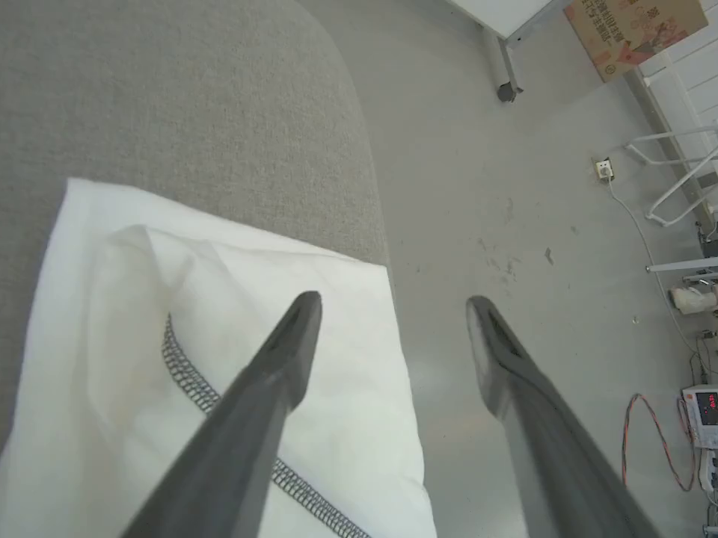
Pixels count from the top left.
Which is farther out, the point at (12, 472) or the garment at (126, 299)?
the garment at (126, 299)
Which is farther out, the point at (345, 202) or the point at (270, 214)?
the point at (345, 202)
Which is farther out, the point at (104, 63) or the point at (301, 161)?
the point at (301, 161)
Which is farther out, the point at (33, 441) or the point at (101, 62)?
the point at (101, 62)
Measure how far the garment at (126, 299) and the point at (345, 202) are from each other.
roughly 14.7 cm
